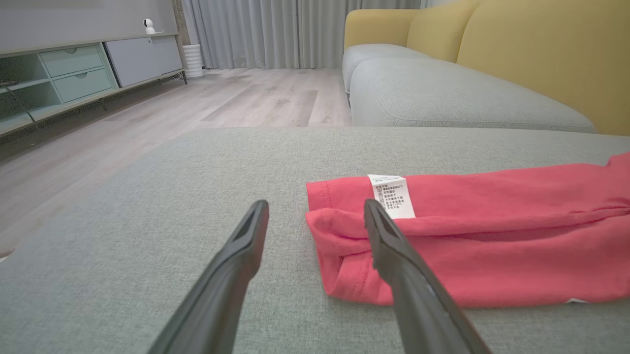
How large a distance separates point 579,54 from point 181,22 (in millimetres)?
3309

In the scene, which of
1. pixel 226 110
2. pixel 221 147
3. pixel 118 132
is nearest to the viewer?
pixel 221 147

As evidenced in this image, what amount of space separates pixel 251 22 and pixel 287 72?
2.702 ft

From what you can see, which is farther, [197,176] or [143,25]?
[143,25]

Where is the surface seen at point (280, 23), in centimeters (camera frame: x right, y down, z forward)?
(-45.1, -215.6, 311.5)

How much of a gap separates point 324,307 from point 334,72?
330.8 cm

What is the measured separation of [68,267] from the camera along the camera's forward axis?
188 mm

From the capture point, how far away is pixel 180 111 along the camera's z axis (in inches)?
68.72

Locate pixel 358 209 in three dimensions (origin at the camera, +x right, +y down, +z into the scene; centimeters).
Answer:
(3.4, 1.7, 18.8)

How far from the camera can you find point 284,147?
1.129ft

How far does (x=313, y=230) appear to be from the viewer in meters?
0.158

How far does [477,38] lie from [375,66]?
57.6 cm

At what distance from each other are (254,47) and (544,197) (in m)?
3.817

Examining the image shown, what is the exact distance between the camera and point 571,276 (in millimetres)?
148

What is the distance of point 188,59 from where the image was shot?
2.686m

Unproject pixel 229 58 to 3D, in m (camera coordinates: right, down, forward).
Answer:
(-1.227, -1.852, 3.397)

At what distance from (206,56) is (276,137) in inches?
150.39

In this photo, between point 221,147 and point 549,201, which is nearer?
point 549,201

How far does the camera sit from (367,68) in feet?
3.848

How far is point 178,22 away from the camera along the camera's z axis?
2.572 m

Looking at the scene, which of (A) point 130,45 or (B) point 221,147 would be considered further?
(A) point 130,45

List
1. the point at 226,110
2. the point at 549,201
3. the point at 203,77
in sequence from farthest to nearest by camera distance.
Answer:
1. the point at 203,77
2. the point at 226,110
3. the point at 549,201

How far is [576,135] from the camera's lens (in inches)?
14.37
